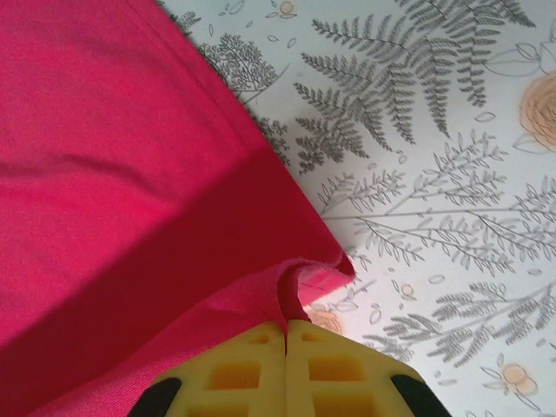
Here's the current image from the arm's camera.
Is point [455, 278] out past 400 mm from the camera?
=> no
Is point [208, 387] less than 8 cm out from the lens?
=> yes
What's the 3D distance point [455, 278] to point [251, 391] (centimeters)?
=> 15.8
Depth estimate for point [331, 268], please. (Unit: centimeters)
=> 18.6
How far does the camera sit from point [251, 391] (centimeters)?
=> 5.9
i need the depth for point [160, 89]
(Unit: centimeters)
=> 21.9
